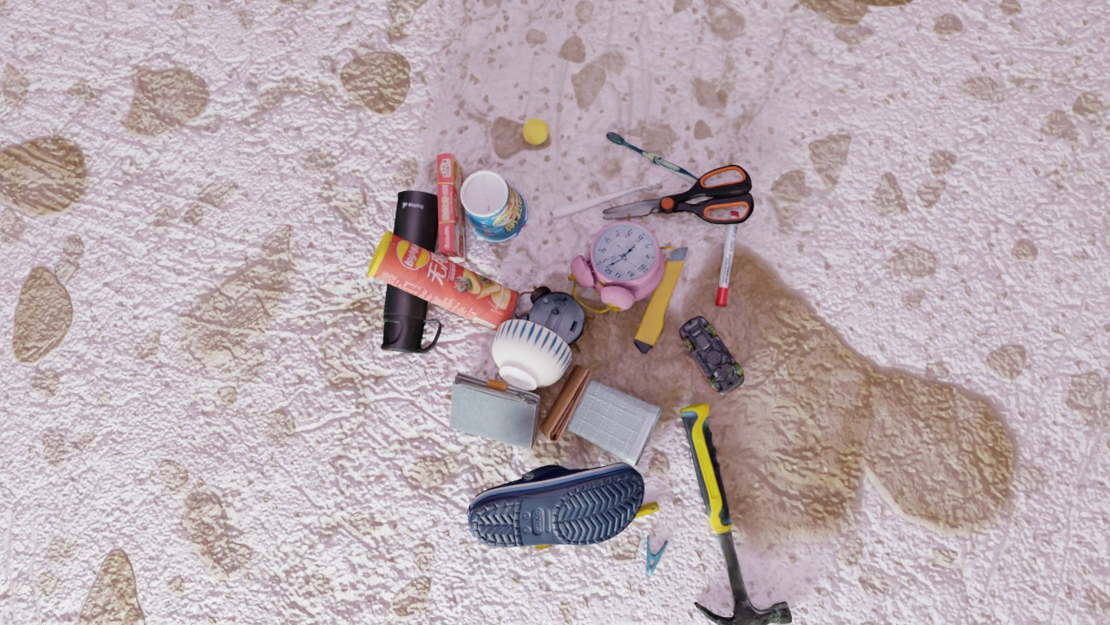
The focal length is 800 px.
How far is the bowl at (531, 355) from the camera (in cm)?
114.6
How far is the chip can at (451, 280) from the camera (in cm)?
116.2
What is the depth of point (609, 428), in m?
1.099
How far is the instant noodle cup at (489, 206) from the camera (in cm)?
119.5
